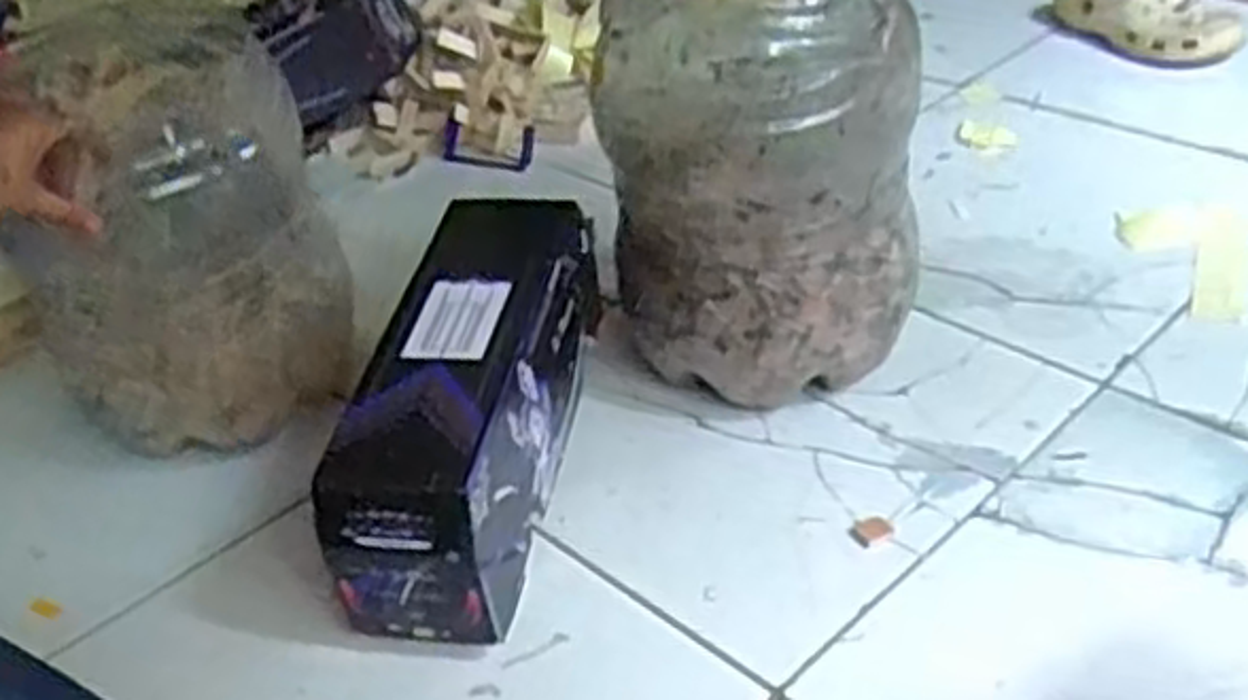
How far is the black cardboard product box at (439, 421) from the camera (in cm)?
93.1
